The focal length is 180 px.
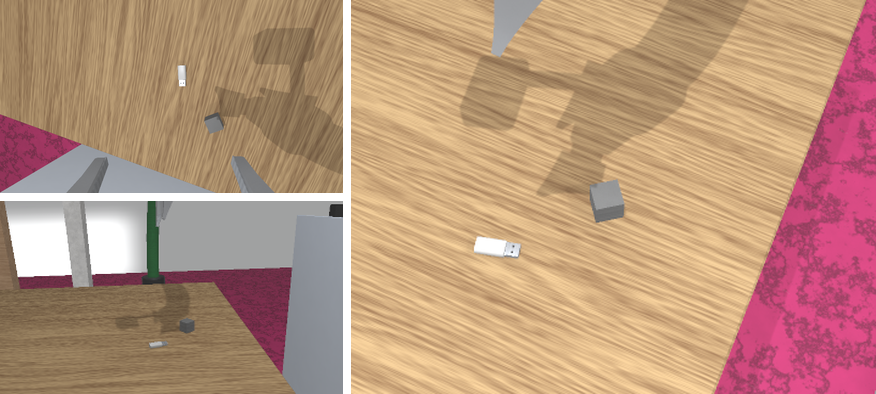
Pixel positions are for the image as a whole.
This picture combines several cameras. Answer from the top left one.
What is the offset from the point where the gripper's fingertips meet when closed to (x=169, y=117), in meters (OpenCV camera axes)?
(-0.004, 0.010, 0.262)

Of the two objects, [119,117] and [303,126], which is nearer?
[303,126]

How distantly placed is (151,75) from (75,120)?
0.715ft

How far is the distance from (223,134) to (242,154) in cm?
4.9

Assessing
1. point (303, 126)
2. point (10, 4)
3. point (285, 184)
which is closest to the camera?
point (303, 126)

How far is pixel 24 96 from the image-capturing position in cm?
43.5

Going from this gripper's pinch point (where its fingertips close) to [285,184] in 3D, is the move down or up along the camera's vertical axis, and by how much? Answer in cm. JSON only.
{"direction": "down", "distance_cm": 12.5}

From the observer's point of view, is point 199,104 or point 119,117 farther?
point 119,117

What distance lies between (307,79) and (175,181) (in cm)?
69.2

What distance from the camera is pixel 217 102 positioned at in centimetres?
31.9

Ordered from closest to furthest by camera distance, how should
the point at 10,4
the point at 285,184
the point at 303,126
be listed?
the point at 303,126 < the point at 285,184 < the point at 10,4

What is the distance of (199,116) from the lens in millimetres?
332

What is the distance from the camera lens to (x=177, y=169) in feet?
1.19

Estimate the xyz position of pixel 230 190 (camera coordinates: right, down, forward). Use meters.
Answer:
(0.114, 0.181, 0.343)

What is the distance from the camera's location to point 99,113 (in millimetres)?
387

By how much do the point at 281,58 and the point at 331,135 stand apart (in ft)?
0.48

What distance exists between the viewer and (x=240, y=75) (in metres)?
0.30

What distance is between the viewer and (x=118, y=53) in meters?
0.35

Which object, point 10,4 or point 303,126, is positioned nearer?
point 303,126

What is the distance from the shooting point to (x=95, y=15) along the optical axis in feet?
1.14

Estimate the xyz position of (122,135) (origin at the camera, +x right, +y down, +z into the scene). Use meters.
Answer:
(-0.104, 0.083, 0.382)

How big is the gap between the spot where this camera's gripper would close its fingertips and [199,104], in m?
0.25

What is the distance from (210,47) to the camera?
0.30 metres

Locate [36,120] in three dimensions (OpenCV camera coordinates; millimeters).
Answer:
(-332, 60, 438)

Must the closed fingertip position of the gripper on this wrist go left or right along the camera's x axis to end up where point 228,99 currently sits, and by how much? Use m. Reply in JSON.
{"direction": "right", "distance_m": 0.102}

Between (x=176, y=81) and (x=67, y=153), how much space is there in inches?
29.97

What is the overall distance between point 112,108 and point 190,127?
0.548ft
